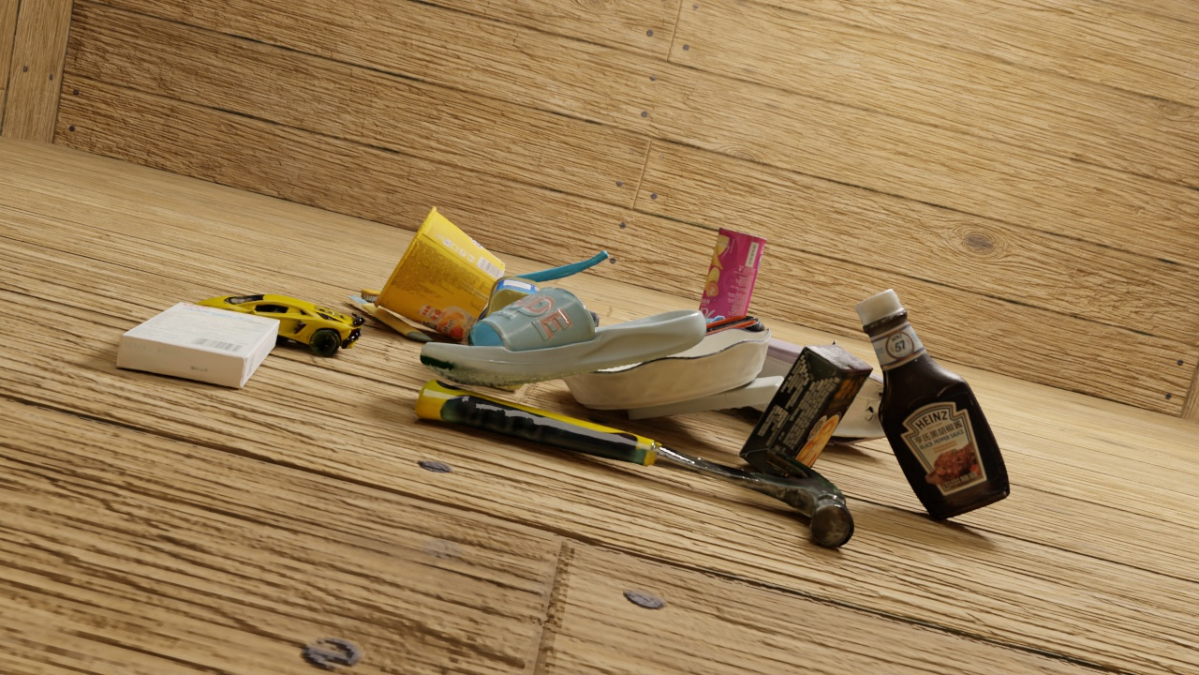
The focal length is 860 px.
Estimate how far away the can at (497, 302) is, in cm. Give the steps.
Edges: (518, 277), (497, 389)
Actual span parallel to the image plane ≈ 11.2 cm
Span in pixels = √((518 - 497)² + (389 - 277)²) = 114 px
Distance from the camera = focal length · actual span / span in pixels = 860 · 11.2 / 114 = 84.5 cm
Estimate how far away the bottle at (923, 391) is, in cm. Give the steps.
Edges: (875, 294), (976, 509)
Actual span parallel to the image plane ≈ 20.3 cm
Span in pixels = √((976 - 875)² + (509 - 294)²) = 238 px
Distance from the camera = focal length · actual span / span in pixels = 860 · 20.3 / 238 = 73.4 cm
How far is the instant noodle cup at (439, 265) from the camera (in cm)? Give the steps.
Edges: (467, 234), (413, 321)
Actual span parallel to the image plane ≈ 12.1 cm
Span in pixels = √((467 - 413)² + (321 - 234)²) = 102 px
Distance from the camera = focal length · actual span / span in pixels = 860 · 12.1 / 102 = 102.0 cm
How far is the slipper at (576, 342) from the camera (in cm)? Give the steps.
Edges: (426, 367), (700, 311)
Actual span parallel to the image plane ≈ 23.2 cm
Span in pixels = √((700 - 426)² + (367 - 311)²) = 280 px
Distance from the camera = focal length · actual span / span in pixels = 860 · 23.2 / 280 = 71.3 cm
